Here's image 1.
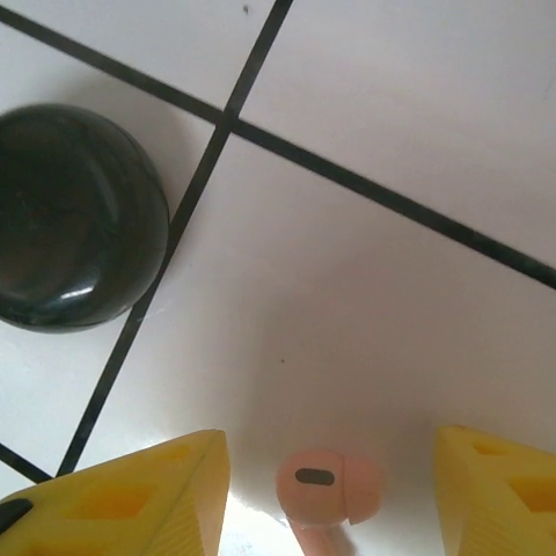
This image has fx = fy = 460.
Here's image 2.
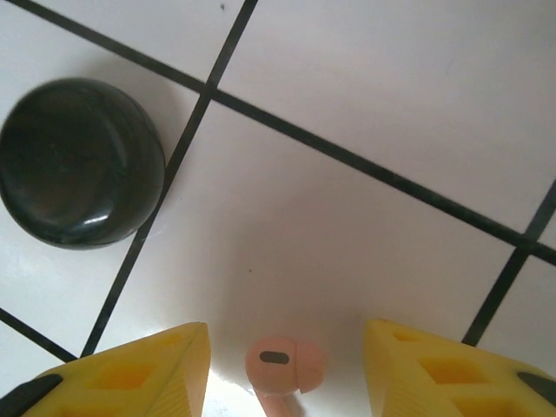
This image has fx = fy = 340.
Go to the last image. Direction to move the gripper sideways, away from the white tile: left.
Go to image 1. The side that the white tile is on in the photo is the right.
